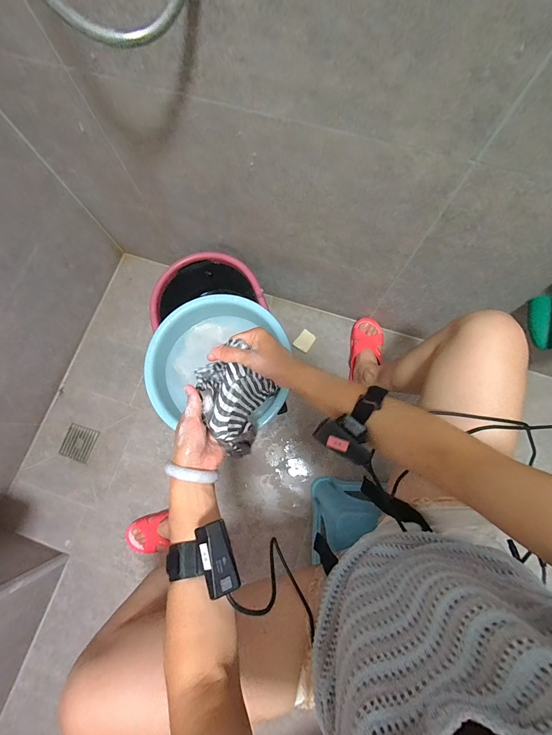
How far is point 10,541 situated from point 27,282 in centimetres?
67.0

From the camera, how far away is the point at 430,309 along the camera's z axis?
30.24 inches

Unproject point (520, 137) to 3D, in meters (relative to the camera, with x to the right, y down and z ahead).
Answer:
(0.280, -0.263, 0.356)

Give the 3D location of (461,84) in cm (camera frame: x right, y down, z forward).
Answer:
(19.5, -29.8, 32.8)

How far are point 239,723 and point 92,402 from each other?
0.874 m

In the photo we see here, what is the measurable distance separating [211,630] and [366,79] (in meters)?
0.619

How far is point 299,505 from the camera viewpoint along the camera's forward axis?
2.858ft

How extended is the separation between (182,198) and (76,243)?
0.394m

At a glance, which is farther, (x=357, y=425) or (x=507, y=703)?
(x=357, y=425)

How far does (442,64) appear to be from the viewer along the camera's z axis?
0.318 meters

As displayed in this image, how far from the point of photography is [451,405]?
47.9 cm

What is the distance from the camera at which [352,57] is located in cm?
33.7

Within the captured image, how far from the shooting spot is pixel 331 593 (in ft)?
1.446

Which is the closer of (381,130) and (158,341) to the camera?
(381,130)

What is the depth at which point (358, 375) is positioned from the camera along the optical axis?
847mm

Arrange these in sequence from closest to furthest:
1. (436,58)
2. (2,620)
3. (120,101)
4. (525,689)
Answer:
(525,689) → (436,58) → (120,101) → (2,620)

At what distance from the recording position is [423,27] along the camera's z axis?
11.71 inches

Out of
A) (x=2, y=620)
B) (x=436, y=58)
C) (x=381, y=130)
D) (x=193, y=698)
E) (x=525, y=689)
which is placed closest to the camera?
(x=525, y=689)

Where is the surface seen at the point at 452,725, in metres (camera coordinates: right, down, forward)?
(0.104, 0.211, 0.184)

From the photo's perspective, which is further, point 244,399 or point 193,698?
point 244,399

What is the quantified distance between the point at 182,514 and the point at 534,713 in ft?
1.082

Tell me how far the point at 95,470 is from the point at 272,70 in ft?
3.251

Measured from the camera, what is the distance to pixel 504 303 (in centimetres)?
63.6
